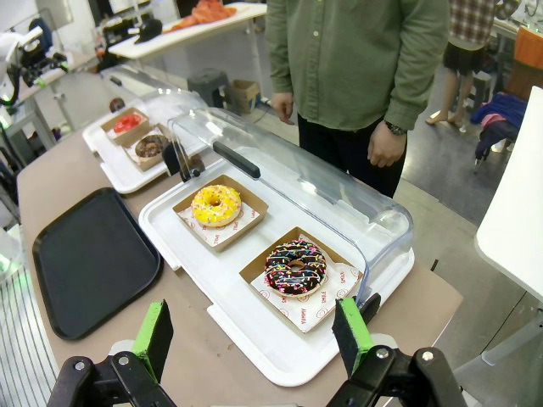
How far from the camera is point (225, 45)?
3148 millimetres

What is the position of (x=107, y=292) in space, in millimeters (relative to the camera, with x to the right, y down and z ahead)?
(-305, 153, 499)

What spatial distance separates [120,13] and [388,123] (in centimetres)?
406.7

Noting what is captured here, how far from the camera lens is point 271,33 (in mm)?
744

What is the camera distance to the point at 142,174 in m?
0.71

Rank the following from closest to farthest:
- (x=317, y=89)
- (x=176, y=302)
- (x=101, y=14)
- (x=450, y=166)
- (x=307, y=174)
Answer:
1. (x=307, y=174)
2. (x=176, y=302)
3. (x=317, y=89)
4. (x=450, y=166)
5. (x=101, y=14)

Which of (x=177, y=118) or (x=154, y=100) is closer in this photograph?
(x=177, y=118)

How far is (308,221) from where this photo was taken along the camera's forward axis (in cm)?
55.4

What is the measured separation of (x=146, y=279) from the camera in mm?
512

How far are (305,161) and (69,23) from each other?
4732 mm

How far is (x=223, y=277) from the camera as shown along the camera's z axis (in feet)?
1.63

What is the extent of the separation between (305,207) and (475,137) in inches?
95.89

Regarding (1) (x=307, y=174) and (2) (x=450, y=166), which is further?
(2) (x=450, y=166)

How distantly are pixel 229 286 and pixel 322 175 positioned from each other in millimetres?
231

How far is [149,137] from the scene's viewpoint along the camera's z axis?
775 millimetres

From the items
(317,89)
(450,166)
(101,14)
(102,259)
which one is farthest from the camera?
(101,14)

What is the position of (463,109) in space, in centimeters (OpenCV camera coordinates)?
(157.2, -81.9, 209.1)

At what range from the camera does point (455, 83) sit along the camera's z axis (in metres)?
1.88

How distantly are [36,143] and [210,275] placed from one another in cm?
255.5

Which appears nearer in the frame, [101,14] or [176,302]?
[176,302]

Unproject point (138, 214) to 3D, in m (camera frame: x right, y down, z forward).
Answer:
(-0.288, 0.012, 0.624)

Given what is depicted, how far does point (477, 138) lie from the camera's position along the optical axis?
2059mm

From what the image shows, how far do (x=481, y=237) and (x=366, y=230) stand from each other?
0.33 meters
